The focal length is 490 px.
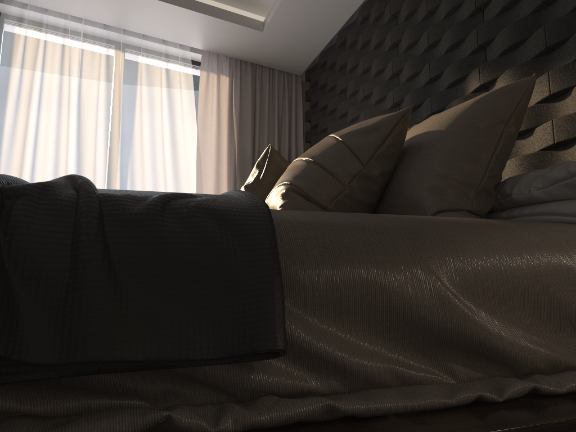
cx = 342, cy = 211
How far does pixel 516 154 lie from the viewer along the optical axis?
2143 millimetres

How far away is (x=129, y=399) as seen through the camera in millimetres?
620

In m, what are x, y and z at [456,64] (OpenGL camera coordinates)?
(0.58, 0.74, -2.52)

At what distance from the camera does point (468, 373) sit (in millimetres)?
836

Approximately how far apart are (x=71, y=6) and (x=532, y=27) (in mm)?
3223

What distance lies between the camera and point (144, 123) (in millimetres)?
3947

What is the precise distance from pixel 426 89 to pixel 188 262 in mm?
2368

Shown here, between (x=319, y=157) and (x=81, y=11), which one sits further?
(x=81, y=11)

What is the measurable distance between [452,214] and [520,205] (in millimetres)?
274

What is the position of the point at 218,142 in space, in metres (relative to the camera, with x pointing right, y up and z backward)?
(-1.05, 0.59, -4.21)

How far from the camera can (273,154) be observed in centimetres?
186

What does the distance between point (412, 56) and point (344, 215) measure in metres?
2.30

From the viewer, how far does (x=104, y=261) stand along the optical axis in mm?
612

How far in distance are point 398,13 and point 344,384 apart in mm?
2895

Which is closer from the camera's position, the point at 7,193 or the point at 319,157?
the point at 7,193

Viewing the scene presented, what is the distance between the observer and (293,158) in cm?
455

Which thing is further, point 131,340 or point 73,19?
point 73,19

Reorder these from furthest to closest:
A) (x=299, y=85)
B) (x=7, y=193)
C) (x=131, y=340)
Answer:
(x=299, y=85) > (x=7, y=193) > (x=131, y=340)

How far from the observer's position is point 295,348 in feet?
2.29

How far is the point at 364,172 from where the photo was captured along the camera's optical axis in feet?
5.05

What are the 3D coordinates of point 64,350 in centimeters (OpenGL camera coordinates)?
(-31, -16, -56)

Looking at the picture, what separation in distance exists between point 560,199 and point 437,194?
33cm

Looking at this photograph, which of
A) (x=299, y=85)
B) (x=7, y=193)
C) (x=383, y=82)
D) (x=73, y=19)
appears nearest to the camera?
(x=7, y=193)
